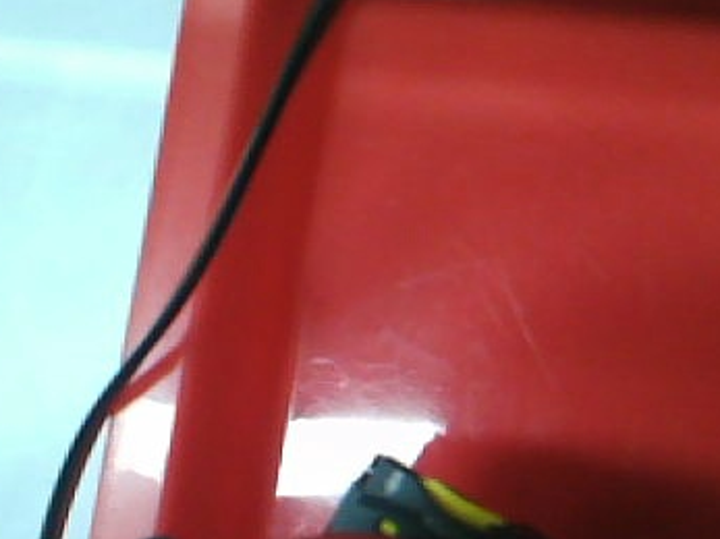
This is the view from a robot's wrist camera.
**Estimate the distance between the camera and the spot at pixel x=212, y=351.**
18.3 cm

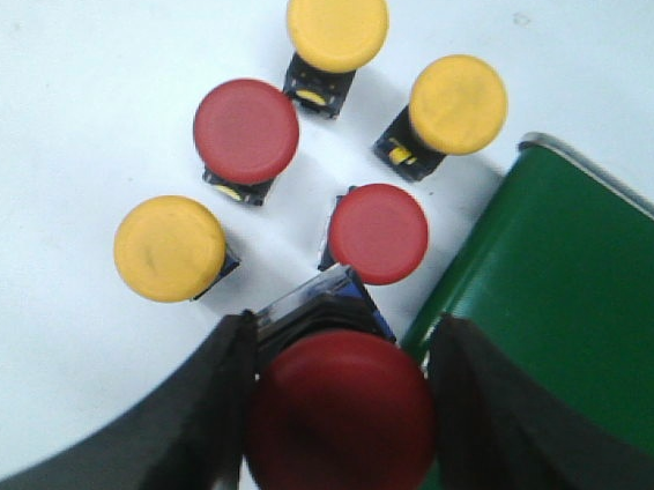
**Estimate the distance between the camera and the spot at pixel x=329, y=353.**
11.5 cm

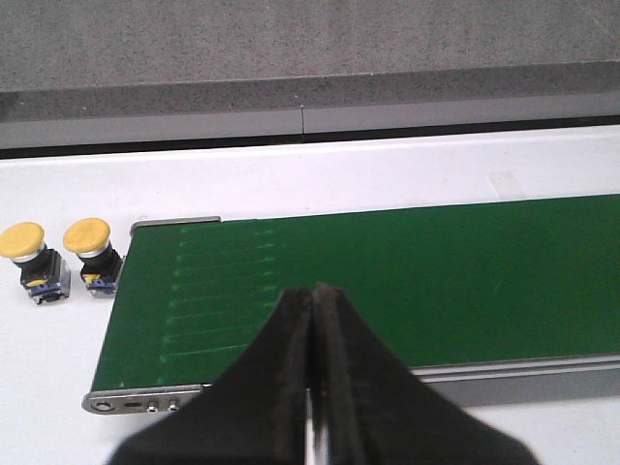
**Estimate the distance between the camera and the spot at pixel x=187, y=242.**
40.7 cm

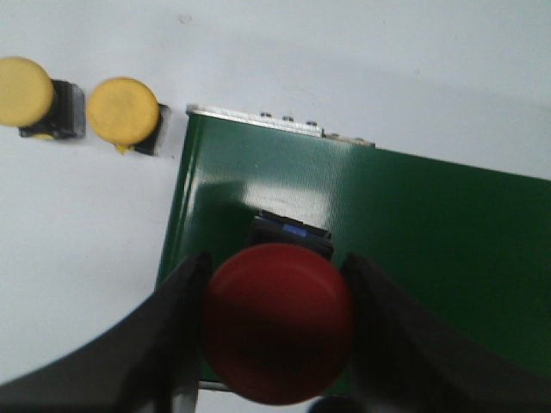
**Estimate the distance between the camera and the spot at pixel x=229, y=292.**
10.5 cm

